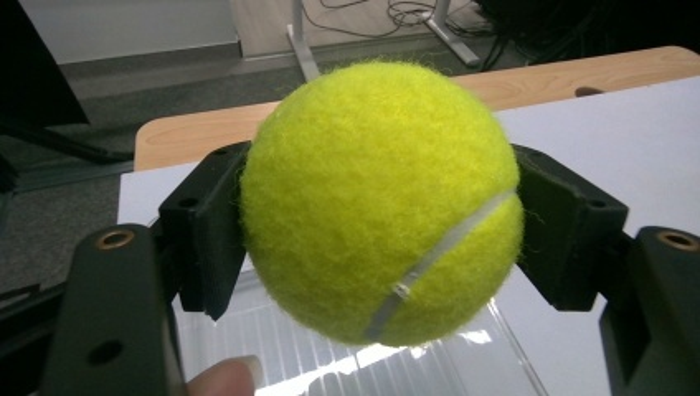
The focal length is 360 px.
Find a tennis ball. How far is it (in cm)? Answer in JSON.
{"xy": [382, 210], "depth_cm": 7.1}
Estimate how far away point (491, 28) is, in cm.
198.5
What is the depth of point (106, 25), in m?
1.422
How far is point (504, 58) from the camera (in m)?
1.812
